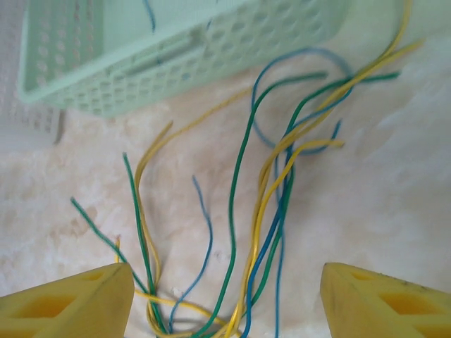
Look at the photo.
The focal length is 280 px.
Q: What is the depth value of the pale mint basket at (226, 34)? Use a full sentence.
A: From the viewpoint of this photo, the pale mint basket at (226, 34) is 17.7 centimeters away.
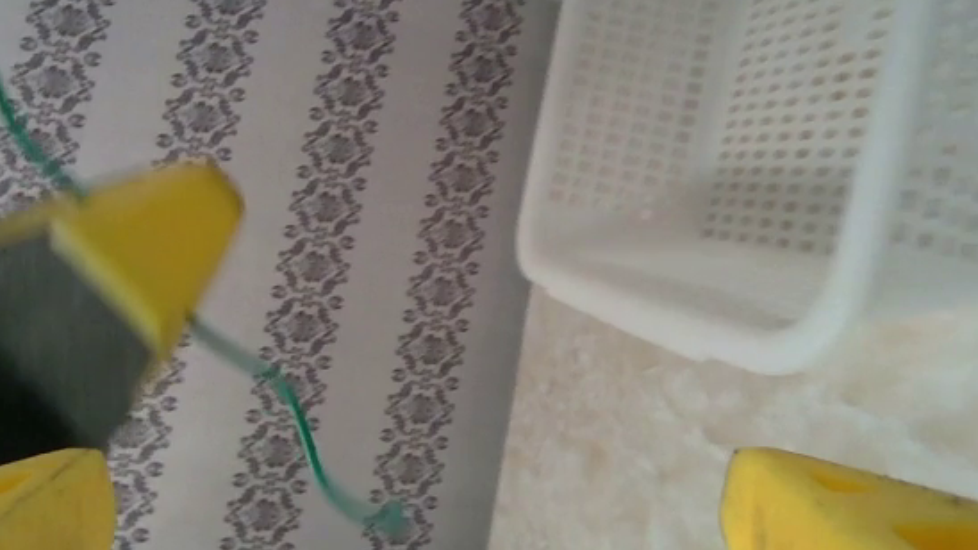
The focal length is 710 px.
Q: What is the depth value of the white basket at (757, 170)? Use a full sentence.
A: From the viewpoint of this photo, the white basket is 39.0 centimeters away.
